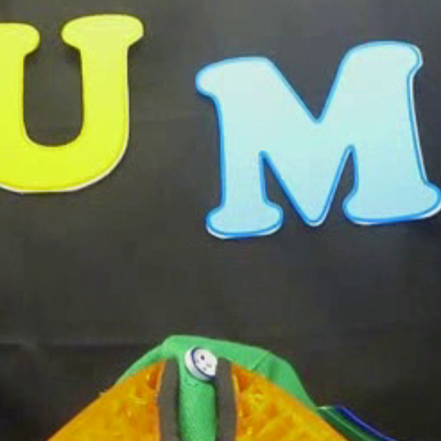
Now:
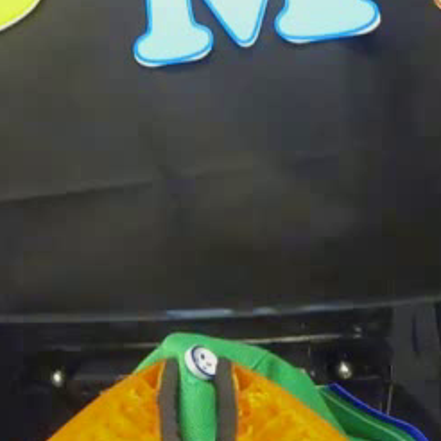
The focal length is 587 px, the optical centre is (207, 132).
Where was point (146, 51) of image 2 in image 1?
[218, 223]
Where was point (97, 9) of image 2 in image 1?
[173, 178]
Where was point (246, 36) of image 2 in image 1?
[315, 216]
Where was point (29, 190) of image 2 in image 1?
[97, 339]
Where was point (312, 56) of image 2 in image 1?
[376, 237]
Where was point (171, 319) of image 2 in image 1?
out of view
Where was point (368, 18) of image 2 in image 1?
[431, 204]
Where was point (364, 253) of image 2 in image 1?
[404, 406]
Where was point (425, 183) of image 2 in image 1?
out of view
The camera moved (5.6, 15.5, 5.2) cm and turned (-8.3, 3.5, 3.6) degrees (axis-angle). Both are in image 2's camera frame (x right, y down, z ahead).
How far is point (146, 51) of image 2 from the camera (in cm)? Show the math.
In image 1: (218, 223)
Lens distortion: too large to triangulate
Depth by eye ≈ 82.1 cm
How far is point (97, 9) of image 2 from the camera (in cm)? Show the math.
In image 1: (173, 178)
Lens distortion: too large to triangulate
Depth by eye ≈ 82.5 cm
